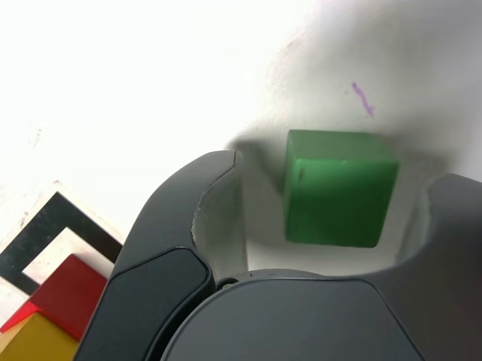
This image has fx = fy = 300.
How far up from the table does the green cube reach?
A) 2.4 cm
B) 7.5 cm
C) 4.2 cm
C

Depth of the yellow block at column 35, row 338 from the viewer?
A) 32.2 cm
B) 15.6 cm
B

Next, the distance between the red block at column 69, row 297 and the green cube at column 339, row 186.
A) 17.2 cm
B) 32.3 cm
A

